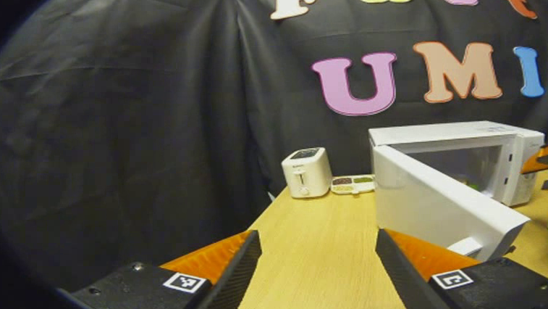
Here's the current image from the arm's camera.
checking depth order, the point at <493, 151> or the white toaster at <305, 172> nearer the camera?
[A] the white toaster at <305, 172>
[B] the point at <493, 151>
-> [B]
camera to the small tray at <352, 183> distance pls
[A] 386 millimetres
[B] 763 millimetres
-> [B]
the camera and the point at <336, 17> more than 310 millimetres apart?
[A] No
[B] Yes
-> [B]
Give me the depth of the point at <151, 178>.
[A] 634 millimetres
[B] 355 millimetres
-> [A]
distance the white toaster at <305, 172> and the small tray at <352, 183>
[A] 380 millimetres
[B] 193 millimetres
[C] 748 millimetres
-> [B]
